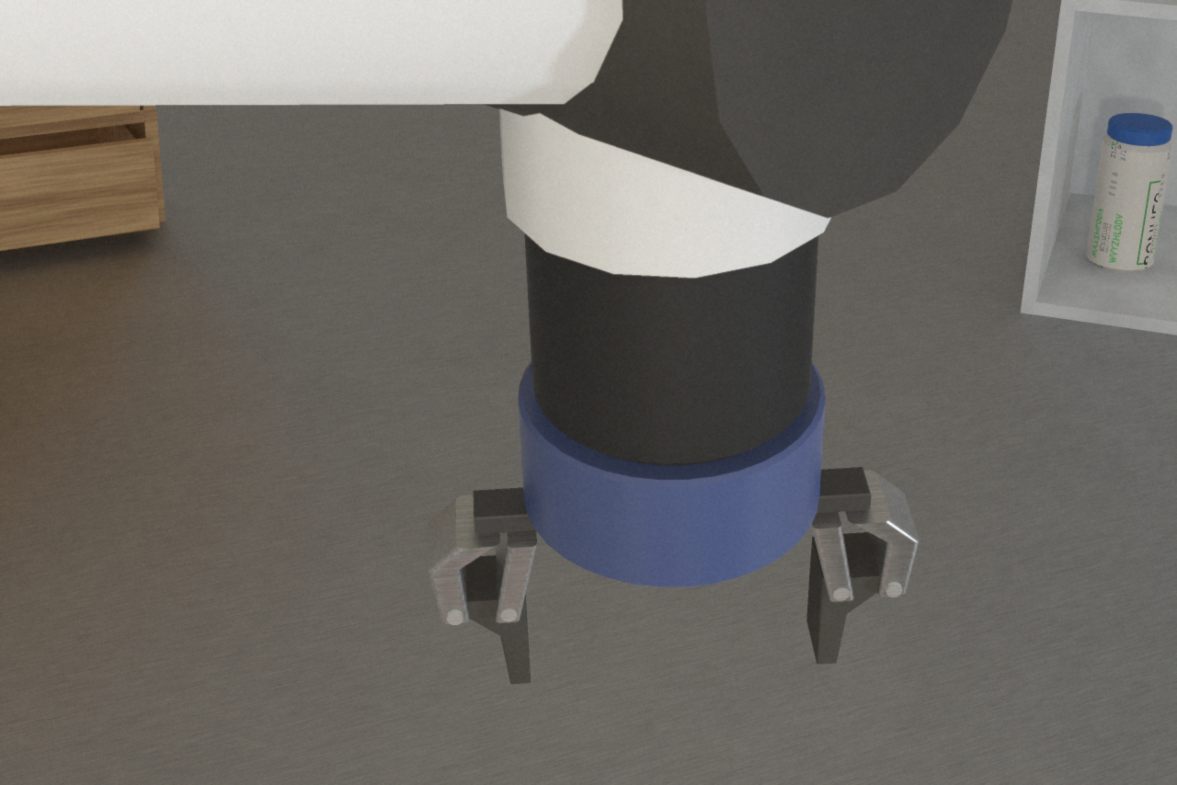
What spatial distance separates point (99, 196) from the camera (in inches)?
70.08

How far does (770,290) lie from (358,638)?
807mm

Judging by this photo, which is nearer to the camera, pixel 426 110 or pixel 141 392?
pixel 141 392

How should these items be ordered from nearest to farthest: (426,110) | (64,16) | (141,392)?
(64,16)
(141,392)
(426,110)

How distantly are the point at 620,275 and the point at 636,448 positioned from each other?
0.164 feet

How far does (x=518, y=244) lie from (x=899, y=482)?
1.856ft

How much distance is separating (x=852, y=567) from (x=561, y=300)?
0.135 metres

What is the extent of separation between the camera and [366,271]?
1767 millimetres

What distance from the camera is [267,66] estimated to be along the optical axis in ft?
1.066

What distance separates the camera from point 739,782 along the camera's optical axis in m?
1.080

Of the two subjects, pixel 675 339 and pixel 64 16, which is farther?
pixel 675 339

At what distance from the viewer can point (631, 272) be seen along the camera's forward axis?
42.8 centimetres

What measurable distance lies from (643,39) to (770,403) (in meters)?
0.128

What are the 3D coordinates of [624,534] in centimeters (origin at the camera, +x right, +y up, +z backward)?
(0.9, -3.6, -47.6)

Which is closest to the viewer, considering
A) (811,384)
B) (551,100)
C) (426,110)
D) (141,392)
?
(551,100)

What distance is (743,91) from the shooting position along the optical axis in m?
0.364

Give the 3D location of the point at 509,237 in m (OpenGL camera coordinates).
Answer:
(-0.078, 0.153, -1.855)

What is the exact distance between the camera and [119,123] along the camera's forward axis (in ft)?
5.957

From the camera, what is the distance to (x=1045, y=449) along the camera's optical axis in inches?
57.75

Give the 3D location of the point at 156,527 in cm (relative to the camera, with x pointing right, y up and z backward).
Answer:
(-30.6, -9.6, -132.9)

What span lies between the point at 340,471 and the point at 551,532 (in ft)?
3.060

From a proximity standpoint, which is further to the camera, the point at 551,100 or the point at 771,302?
the point at 771,302

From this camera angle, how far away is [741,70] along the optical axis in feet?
1.186
